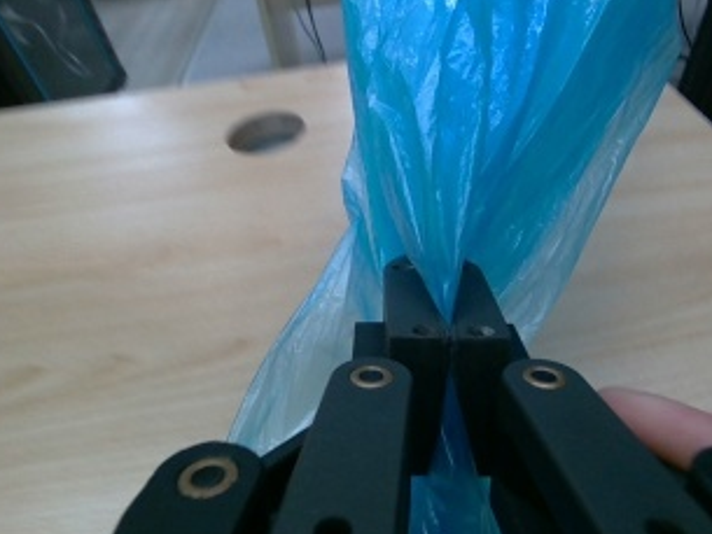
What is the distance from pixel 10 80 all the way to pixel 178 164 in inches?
50.22

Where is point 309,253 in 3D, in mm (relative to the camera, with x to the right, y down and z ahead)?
(-21, -7, 239)

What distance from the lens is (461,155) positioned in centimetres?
10.6

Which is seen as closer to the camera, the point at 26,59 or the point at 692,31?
the point at 26,59

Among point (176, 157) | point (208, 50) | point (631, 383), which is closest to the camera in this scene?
point (631, 383)

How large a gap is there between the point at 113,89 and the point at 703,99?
181.2cm

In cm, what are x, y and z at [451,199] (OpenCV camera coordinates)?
(2.0, -1.4, 10.4)

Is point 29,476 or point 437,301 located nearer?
point 437,301

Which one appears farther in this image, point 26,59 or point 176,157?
point 26,59

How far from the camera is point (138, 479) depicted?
0.568 ft

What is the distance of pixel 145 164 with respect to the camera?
0.31m

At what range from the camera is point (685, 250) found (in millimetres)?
207

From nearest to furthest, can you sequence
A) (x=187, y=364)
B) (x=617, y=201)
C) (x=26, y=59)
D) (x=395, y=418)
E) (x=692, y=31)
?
(x=395, y=418)
(x=187, y=364)
(x=617, y=201)
(x=26, y=59)
(x=692, y=31)

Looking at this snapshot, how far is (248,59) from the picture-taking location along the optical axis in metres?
2.04

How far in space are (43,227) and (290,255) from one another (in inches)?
5.72

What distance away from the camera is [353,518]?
48 millimetres

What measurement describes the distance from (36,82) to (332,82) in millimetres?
1360

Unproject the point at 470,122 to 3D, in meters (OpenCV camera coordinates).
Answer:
(0.024, -0.031, 0.106)

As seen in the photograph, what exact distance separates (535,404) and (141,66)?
2.39 metres

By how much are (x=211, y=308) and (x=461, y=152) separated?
150 millimetres

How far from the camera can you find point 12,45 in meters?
1.30

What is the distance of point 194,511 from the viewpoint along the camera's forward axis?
52mm

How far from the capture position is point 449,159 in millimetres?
106
